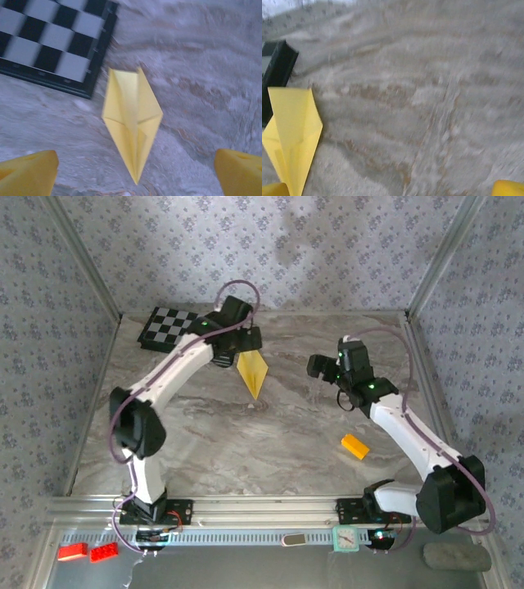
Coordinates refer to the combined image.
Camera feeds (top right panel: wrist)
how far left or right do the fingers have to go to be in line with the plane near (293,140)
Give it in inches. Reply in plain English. In the left-right direction, the plane near (293,140) is displaced from the claw by 6.2 inches left.
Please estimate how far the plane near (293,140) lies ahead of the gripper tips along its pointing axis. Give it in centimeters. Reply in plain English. The plane near (293,140) lies ahead of the gripper tips, along the gripper axis, by 21.9 centimeters.
